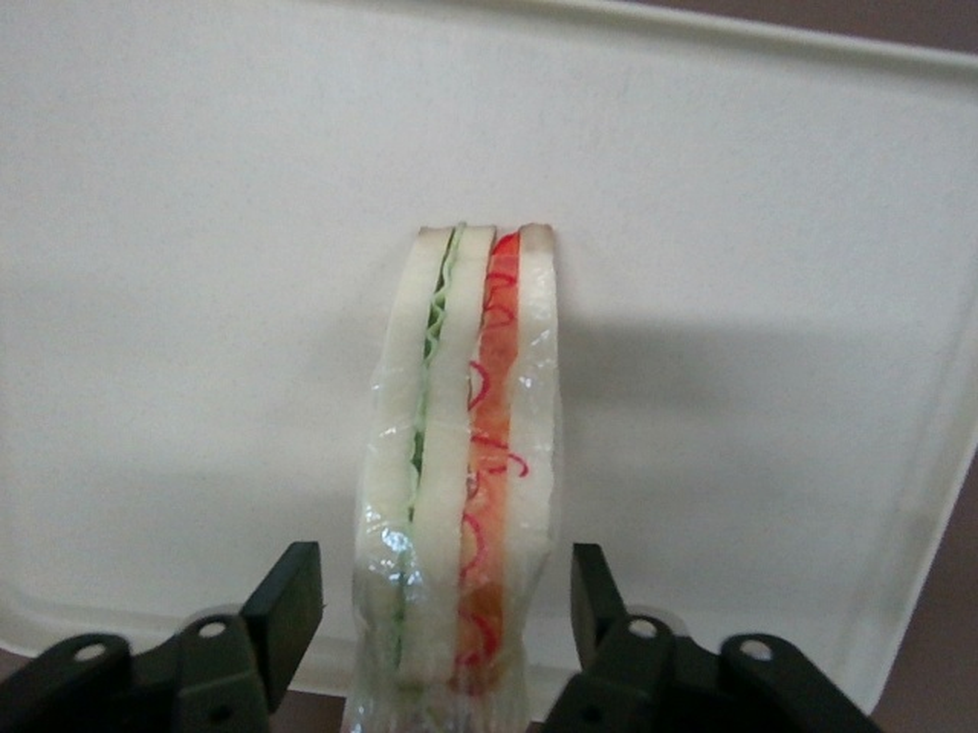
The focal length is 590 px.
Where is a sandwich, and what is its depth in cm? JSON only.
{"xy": [459, 489], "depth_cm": 14.2}
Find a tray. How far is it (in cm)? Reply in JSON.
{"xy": [184, 306], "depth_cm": 21.1}
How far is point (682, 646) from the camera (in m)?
0.112
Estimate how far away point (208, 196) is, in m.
0.200
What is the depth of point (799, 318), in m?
0.206
